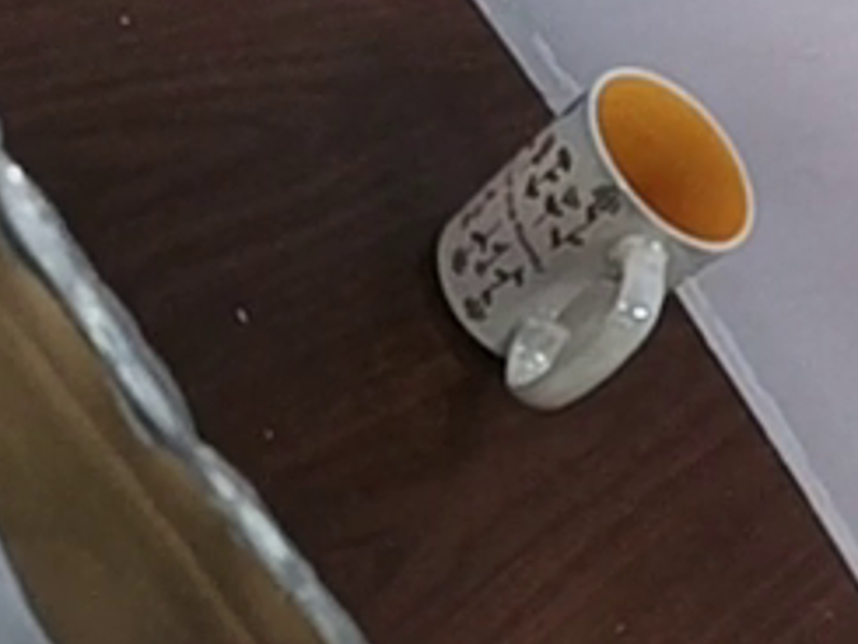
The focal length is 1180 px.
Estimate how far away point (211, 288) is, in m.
0.45
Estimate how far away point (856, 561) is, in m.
0.69
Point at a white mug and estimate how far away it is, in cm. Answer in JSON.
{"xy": [569, 253], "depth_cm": 46.4}
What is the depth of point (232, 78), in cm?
50.0
